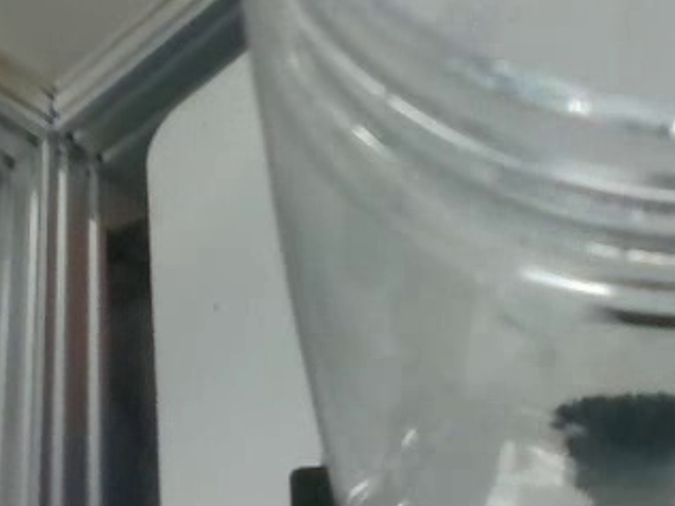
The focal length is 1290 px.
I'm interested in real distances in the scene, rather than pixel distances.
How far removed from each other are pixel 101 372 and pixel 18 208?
0.525 feet

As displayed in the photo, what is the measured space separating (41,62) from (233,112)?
448 mm

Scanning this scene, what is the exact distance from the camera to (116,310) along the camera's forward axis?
0.983m

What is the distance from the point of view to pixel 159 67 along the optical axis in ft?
3.072

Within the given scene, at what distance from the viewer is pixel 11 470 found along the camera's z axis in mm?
786

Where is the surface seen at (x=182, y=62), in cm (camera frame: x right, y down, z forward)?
(-11.2, -13.7, 93.3)

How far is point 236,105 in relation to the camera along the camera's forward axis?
75.3 centimetres

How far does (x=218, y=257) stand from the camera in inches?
27.22

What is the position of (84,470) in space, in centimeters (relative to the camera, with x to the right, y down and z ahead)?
(-15.7, 13.6, 79.6)

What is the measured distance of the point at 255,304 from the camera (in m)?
0.651

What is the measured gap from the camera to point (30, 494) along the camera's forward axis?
76.4 cm

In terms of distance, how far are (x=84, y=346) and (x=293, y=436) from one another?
12.67 inches

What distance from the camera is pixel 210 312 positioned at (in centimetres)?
67.3

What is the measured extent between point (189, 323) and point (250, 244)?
0.054m

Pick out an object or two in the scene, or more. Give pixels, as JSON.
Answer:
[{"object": "jar", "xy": [620, 259]}]
